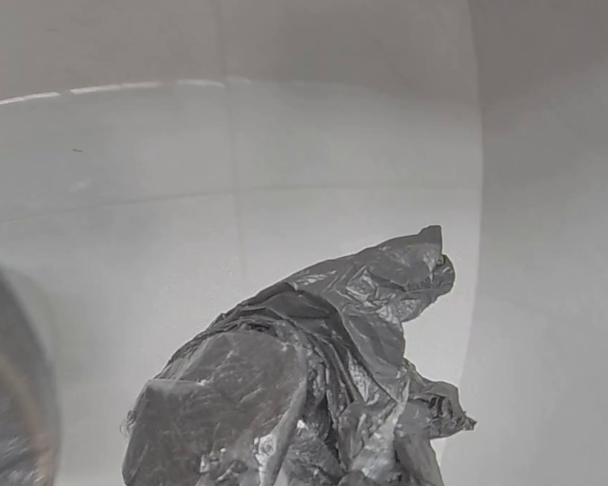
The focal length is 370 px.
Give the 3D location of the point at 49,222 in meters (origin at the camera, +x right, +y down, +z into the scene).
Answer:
(-0.281, -0.036, 0.355)

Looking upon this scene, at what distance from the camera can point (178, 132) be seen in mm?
421

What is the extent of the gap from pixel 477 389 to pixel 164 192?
67.1cm

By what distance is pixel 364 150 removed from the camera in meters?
0.552

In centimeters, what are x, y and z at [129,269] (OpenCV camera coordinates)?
(-20.5, 2.6, 40.6)

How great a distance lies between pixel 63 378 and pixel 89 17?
1.447ft

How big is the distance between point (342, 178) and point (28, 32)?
1.431 feet

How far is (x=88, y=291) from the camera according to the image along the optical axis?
0.383m

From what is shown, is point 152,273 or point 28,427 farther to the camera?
point 152,273

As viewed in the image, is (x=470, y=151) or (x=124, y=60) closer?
(x=124, y=60)

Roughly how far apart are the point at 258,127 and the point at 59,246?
283 mm

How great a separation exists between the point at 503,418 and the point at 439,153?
1.585 feet

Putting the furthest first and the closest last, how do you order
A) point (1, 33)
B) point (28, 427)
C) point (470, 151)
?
point (470, 151) → point (1, 33) → point (28, 427)

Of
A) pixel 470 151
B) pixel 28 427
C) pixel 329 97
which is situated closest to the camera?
pixel 28 427

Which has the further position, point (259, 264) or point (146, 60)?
point (259, 264)

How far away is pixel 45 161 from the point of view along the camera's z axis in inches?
13.69

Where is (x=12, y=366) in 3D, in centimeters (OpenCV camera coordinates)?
(-15.8, 6.2, 15.1)

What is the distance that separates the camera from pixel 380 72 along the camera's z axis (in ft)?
1.815

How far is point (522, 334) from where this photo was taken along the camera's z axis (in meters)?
0.616

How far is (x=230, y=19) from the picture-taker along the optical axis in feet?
1.436

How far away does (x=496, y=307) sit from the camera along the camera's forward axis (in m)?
0.665

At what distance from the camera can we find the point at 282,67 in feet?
1.569

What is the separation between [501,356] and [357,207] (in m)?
0.394
